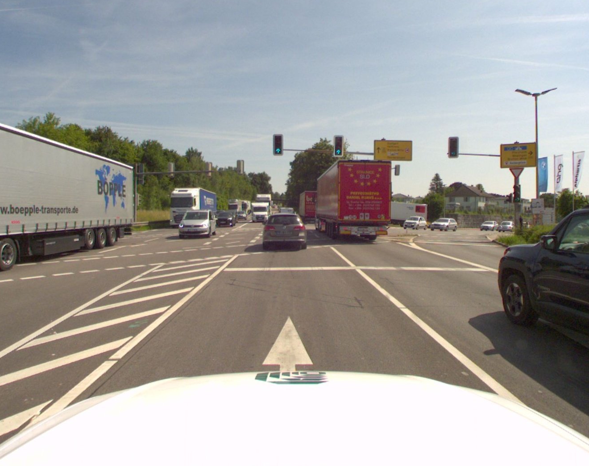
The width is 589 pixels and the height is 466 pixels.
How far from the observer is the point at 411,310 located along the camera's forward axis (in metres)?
6.66

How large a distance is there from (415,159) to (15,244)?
22909 mm

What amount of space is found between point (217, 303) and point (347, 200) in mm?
13972

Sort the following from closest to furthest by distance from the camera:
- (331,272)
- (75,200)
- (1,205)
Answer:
(331,272)
(1,205)
(75,200)

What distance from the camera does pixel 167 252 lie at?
666 inches

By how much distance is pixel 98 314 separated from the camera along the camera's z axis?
6.61 meters

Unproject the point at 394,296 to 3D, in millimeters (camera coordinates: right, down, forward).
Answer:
(1767, 1092, 7782)

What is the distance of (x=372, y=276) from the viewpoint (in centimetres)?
1008

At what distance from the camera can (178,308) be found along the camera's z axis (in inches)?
270

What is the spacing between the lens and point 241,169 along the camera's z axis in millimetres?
38011

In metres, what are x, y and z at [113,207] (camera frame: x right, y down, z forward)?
(-8.56, -1.21, 20.20)

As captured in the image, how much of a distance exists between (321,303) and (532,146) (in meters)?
25.0

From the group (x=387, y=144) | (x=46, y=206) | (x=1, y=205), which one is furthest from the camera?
(x=387, y=144)

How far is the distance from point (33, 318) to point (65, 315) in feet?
1.40

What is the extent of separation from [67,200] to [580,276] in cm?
1567

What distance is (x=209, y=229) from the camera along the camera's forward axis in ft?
84.6

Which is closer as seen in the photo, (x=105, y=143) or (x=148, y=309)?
(x=148, y=309)

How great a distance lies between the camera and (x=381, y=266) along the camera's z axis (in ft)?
39.1

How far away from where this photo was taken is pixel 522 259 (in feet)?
18.9

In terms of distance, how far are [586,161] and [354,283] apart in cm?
4198

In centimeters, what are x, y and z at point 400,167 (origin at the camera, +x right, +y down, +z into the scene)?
(1031, -633, 4208)

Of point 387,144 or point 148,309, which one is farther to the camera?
point 387,144

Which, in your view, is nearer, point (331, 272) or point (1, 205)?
point (331, 272)
